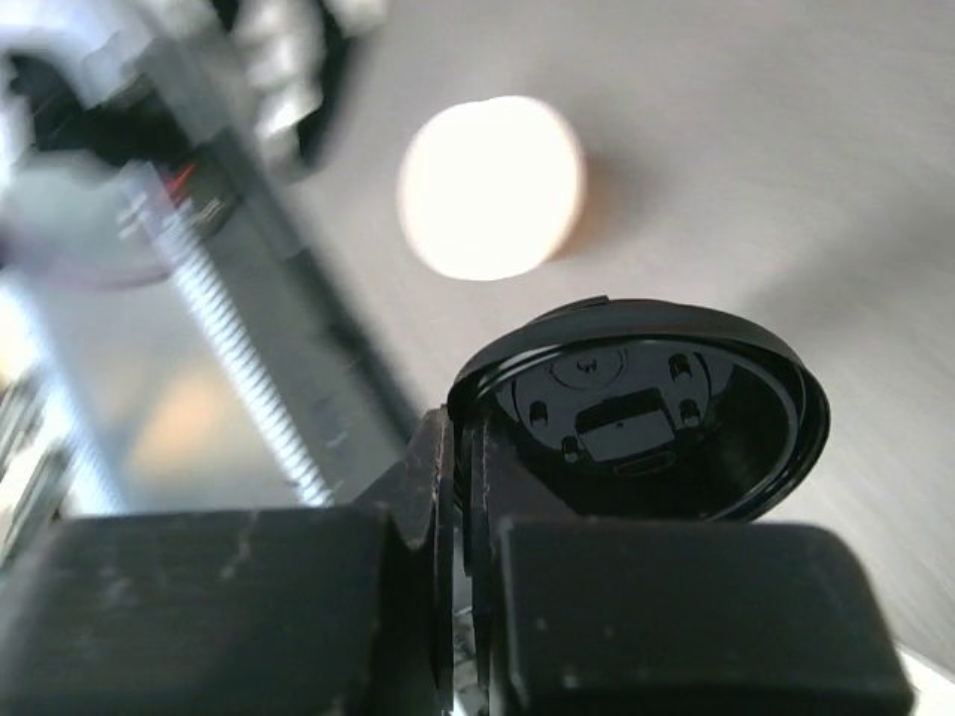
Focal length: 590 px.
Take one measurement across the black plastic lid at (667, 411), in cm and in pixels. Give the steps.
Real size: about 8.8 cm
Endpoints: (450, 392), (829, 426)
Size in the image = sqrt((829 - 450)^2 + (426 - 392)^2) = 381 px
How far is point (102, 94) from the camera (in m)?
0.466
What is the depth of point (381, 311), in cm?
46.8
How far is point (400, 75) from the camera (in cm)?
42.8
